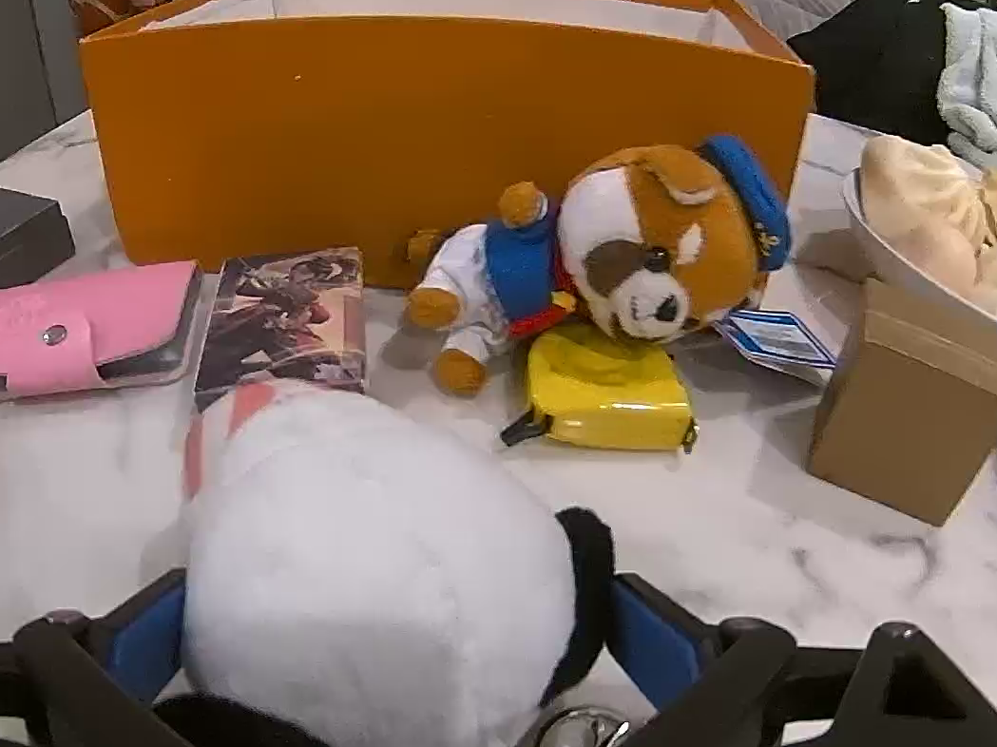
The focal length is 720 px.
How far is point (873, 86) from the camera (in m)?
0.669
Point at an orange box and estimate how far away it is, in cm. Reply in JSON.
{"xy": [362, 107], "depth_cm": 24.9}
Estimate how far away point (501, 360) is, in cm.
26.5
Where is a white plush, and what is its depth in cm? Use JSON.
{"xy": [383, 596], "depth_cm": 10.2}
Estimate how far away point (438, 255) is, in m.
0.248
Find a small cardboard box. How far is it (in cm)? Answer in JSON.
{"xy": [917, 408], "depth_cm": 18.1}
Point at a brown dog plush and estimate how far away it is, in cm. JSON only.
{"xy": [663, 236], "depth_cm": 19.9}
